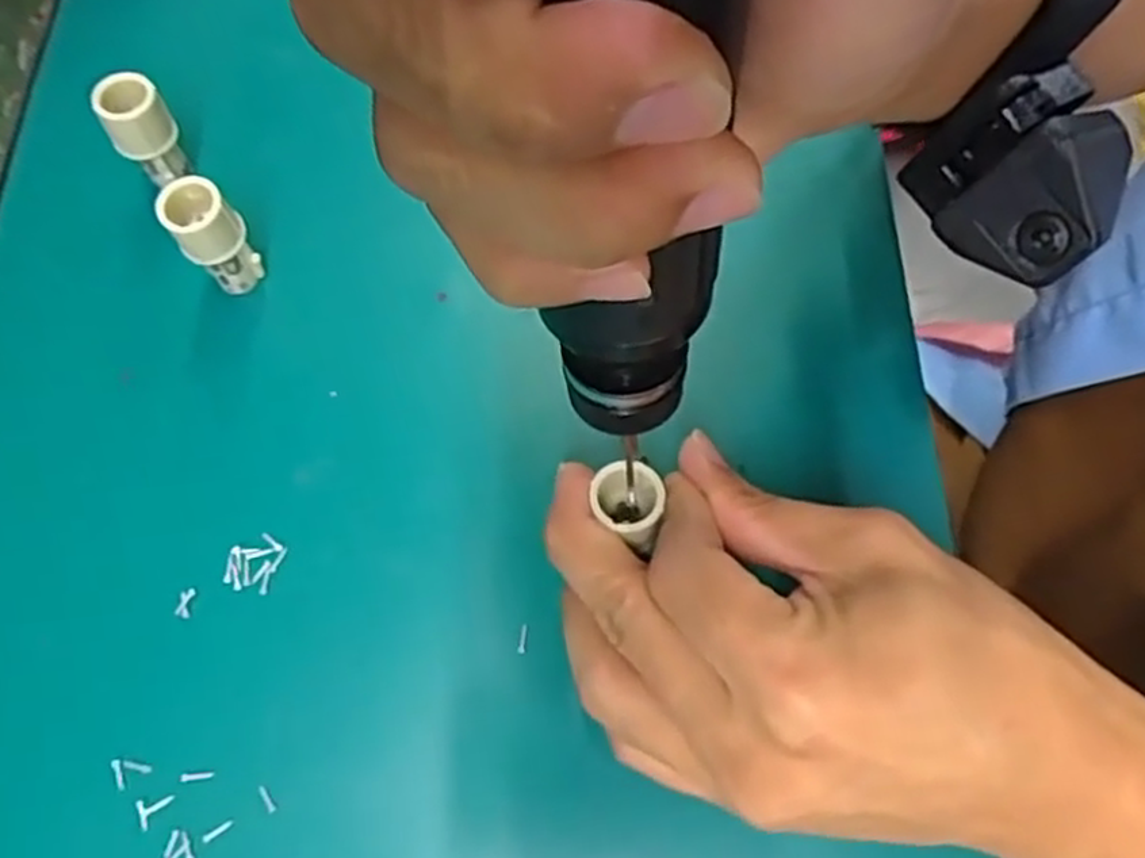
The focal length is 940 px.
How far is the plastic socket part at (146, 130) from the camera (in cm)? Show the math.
Edge pixels: (110, 74), (171, 182)
Real size ≈ 4.1 cm
Apparent size = sqrt((171 - 110)^2 + (182 - 74)^2) = 124 px
Distance from the camera = focal length * real size / apparent size = 940 * 4.1 / 124 = 31.1 cm
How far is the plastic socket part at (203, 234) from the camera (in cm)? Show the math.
Edge pixels: (170, 182), (254, 288)
Real size ≈ 4.2 cm
Apparent size = sqrt((254 - 170)^2 + (288 - 182)^2) = 135 px
Distance from the camera = focal length * real size / apparent size = 940 * 4.2 / 135 = 29.2 cm
